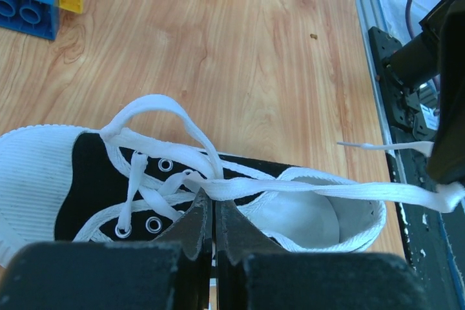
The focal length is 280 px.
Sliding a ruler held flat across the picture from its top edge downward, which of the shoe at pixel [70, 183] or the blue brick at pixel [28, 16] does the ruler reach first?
The blue brick.
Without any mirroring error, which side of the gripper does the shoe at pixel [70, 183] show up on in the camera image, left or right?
Left.
